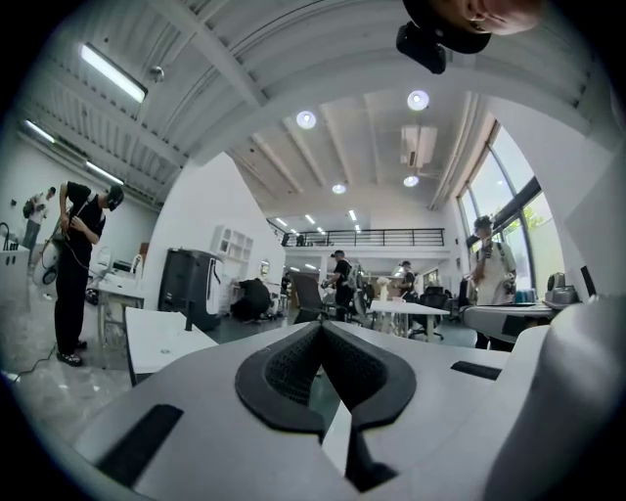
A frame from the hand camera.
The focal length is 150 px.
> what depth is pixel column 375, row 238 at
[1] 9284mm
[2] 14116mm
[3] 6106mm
3
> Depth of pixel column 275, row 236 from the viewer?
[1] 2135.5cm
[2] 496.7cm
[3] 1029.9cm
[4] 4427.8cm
2
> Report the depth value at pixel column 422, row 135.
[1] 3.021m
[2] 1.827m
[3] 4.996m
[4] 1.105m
1
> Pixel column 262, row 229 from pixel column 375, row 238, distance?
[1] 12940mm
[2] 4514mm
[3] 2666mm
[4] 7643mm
2
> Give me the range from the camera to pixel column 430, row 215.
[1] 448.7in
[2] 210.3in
2
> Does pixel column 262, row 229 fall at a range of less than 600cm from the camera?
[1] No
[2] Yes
2
